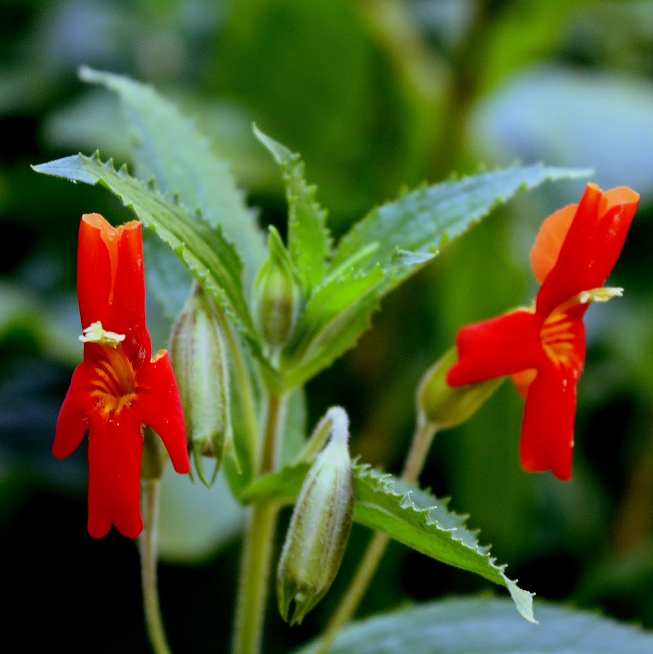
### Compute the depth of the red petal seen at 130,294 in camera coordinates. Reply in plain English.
Roughly 155 millimeters.

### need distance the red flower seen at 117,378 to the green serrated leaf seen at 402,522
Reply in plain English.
About 38 millimeters.

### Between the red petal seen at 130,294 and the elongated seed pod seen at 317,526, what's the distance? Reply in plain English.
The distance is about 35 millimeters.

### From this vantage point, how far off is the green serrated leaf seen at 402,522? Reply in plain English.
Estimated at 162 millimeters.

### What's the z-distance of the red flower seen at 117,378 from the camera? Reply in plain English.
Roughly 159 millimeters.

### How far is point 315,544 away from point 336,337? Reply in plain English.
The distance is about 37 millimeters.

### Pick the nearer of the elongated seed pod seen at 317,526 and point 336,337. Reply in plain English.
The elongated seed pod seen at 317,526 is the nearer one.

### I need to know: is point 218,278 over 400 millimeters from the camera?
no

